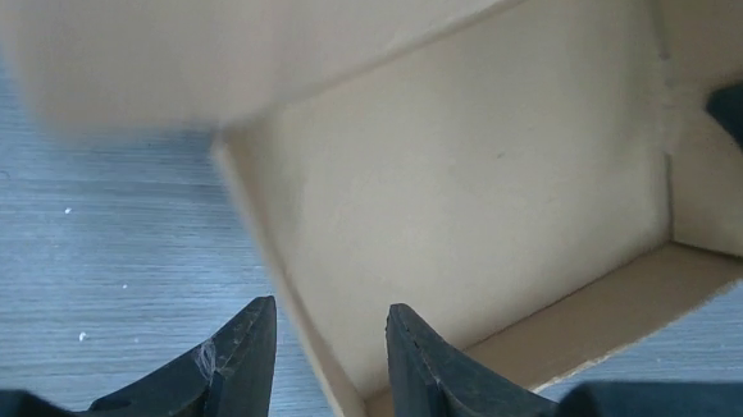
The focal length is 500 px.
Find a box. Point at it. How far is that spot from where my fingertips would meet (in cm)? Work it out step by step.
Where the fingertips would meet: pixel (326, 304), depth ≈ 14.9 cm
Box: pixel (528, 180), depth ≈ 29.1 cm
Forward = object depth − fingertip depth = 29.1 − 14.9 = 14.2 cm
Right of the fingertips ≈ 11.6 cm
Down from the fingertips ≈ -5.6 cm
Distance = √(forward² + right² + down²) = √(14.2² + 11.6² + (-5.6)²) = 19.2 cm
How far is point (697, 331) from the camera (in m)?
0.357
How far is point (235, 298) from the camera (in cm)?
26.9
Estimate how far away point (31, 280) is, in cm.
24.2
